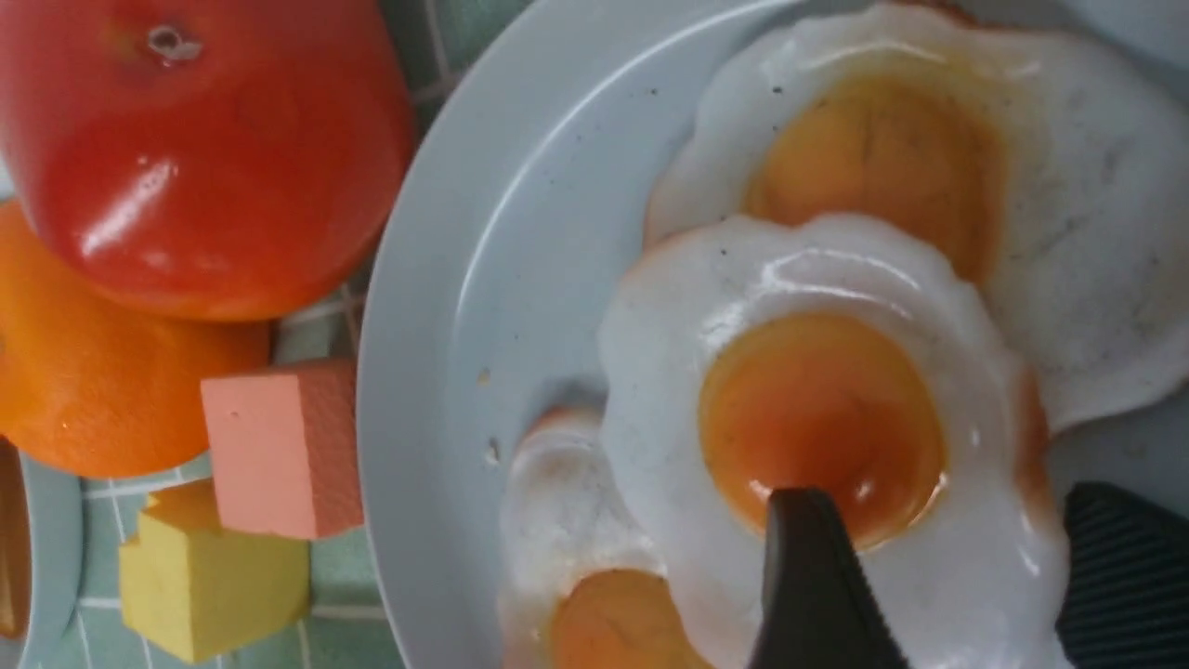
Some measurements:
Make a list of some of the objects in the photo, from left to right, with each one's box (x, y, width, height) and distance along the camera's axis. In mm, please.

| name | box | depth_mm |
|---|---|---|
| red tomato | [0, 0, 415, 321] | 147 |
| orange fruit | [0, 201, 270, 277] | 188 |
| yellow block | [120, 479, 189, 184] | 211 |
| pink block | [202, 359, 161, 180] | 181 |
| grey plate | [358, 0, 831, 669] | 171 |

